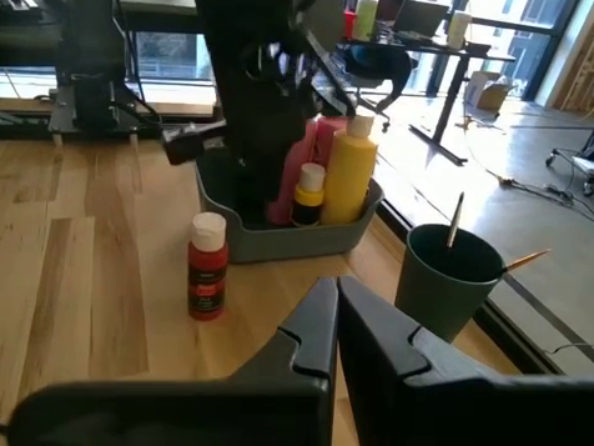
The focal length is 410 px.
How long is the tall yellow squeeze bottle, measured along its longest visible side? Tell me briefly.
Answer:
Looks like 12.0cm.
With the gripper opened to 9cm, will the tall yellow squeeze bottle fit between the fingers? (yes/no)
Answer:
Yes
Now find how far the teal bin seen at (272, 240) is from the tall yellow squeeze bottle seen at (352, 173). Tell me briefly.
Answer:
approx 11.1cm
